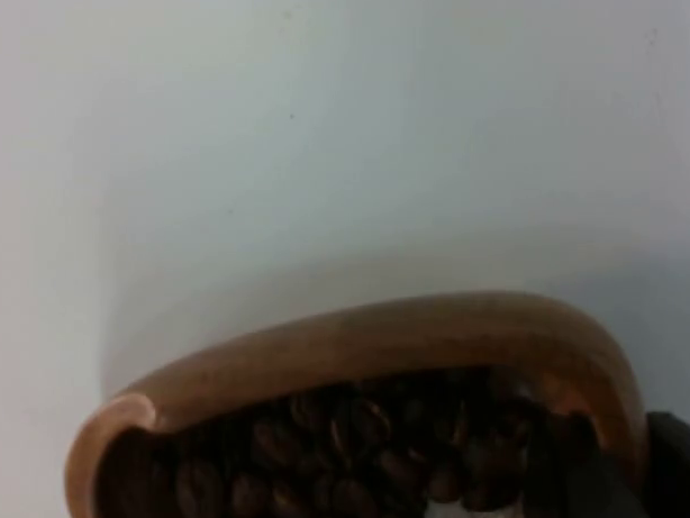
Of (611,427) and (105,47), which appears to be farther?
(105,47)

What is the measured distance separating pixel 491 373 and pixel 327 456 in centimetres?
3.0

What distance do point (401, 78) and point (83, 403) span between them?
0.088 metres

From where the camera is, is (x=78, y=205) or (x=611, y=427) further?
(x=78, y=205)

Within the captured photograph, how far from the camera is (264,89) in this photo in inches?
4.97

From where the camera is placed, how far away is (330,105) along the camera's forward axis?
0.125 metres

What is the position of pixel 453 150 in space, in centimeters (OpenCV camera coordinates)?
(1.9, -1.9, 12.3)

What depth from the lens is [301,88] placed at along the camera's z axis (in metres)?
0.125

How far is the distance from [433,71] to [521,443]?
65 millimetres

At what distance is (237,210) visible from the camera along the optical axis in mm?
129

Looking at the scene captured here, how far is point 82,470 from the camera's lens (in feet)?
0.371

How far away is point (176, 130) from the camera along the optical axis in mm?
129

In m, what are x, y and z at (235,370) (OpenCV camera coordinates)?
(-0.017, 0.017, 0.104)

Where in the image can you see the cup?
[378,334]

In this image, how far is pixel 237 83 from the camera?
0.416 ft

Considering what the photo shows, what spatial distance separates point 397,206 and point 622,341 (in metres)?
0.046

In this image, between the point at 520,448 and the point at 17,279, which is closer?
the point at 520,448

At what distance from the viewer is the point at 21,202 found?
13.4 cm
